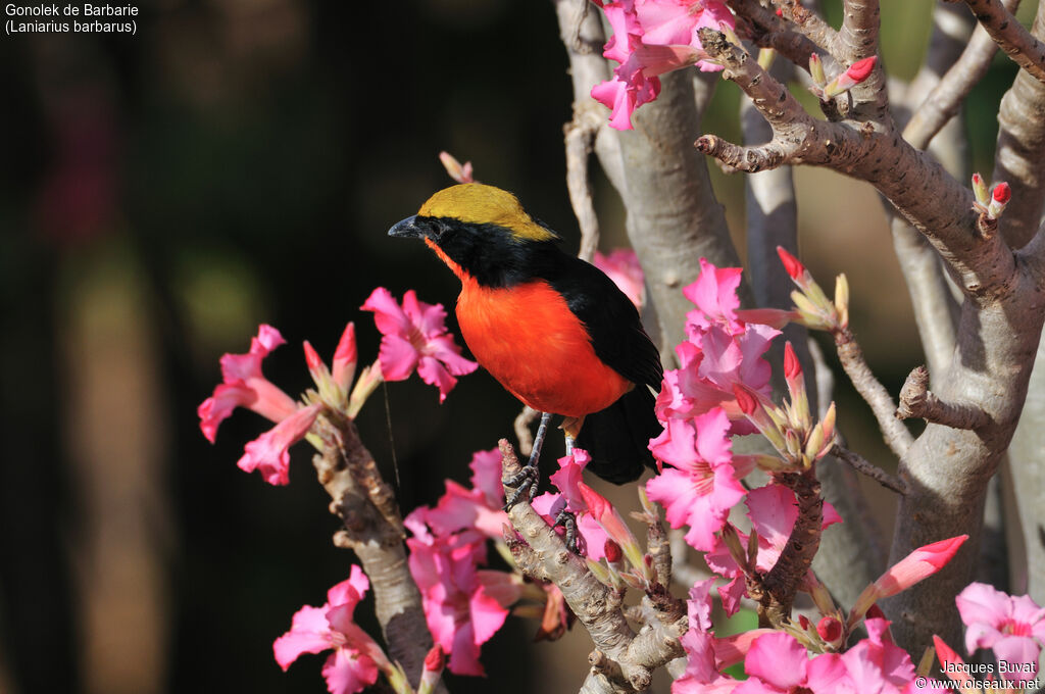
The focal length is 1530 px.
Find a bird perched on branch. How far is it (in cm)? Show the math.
Pixel: (546, 324)
Edge pixels: (442, 192), (652, 462)
Apparent size = √((652 − 442)² + (462 − 192)²) = 342 px
Physical size ≈ 11.5 cm
Distance from the camera = focal length × physical size / apparent size = 1530 × 11.5 / 342 = 51.4 cm
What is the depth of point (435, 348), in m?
0.52
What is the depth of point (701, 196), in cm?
56.3
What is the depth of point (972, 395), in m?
0.46
